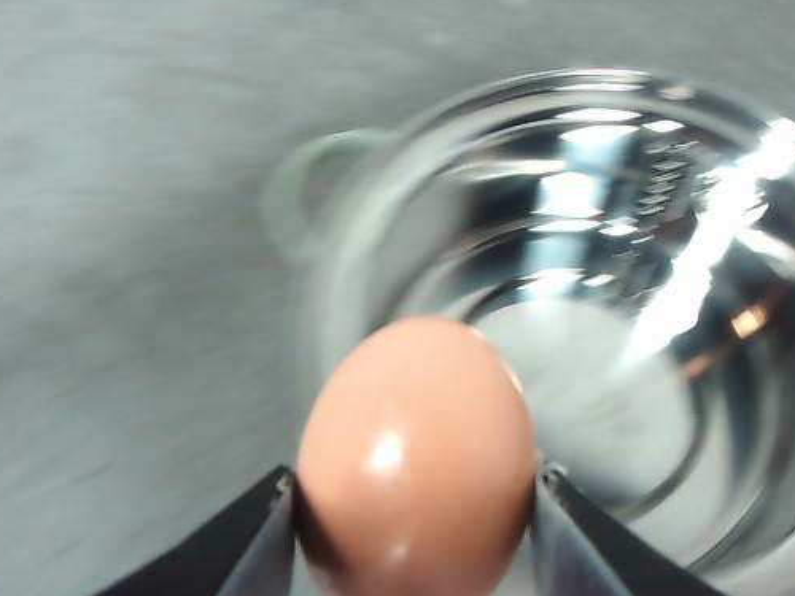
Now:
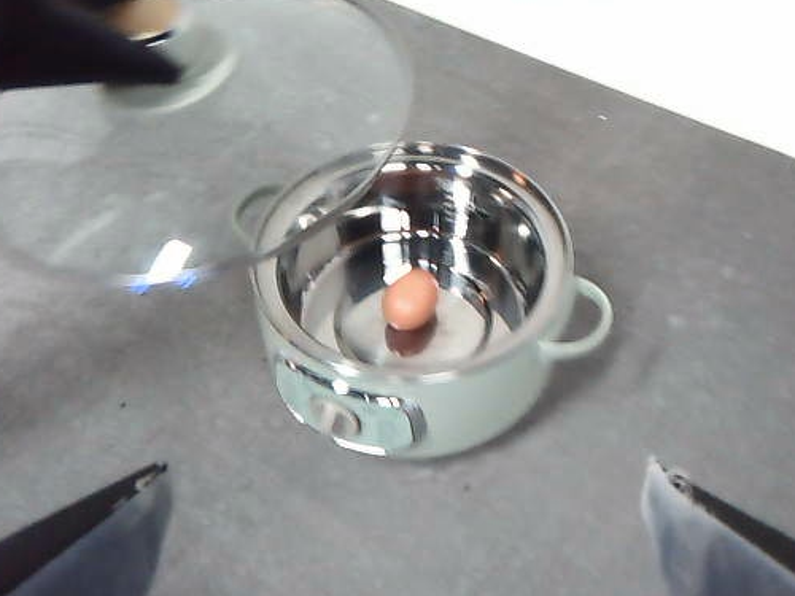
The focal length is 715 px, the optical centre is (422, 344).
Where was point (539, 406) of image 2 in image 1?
hidden
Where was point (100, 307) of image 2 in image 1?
[85, 288]
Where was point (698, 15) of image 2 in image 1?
out of view
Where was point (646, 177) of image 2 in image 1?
out of view
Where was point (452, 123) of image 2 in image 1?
[638, 15]
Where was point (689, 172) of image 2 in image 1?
out of view
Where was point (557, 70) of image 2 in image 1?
out of view
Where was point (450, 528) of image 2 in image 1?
out of view
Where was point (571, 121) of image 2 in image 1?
out of view
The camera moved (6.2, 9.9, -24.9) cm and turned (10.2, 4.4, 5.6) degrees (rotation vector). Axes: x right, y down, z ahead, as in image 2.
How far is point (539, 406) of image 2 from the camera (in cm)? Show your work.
In image 1: hidden, so can't triangulate
Depth by eye ≈ 60.8 cm
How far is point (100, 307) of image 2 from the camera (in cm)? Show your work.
In image 1: (85, 288)
Lens distortion: small
Without the rotation = (85, 288) rotated by (-10.2, -4.4, -5.6) degrees = (15, 453)
Disparity in y = 453 - 307 = 146 px
Pixels from centre = 453 - 344 = 109 px
Depth = (focal length × move down - pixels from centre × move ahead) / disparity = (715 × 9.9 - 109 × (-24.9)) / 146 = (7078.5 - (-2714.1)) / 146 = 9792.6 / 146 = 67.1 cm
